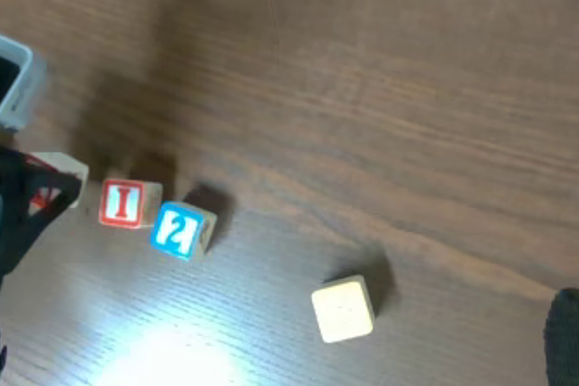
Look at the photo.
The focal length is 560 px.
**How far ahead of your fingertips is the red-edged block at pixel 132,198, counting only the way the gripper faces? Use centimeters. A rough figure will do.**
~25 cm

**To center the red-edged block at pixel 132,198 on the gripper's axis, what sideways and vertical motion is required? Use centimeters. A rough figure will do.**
9 cm to the left and 12 cm down

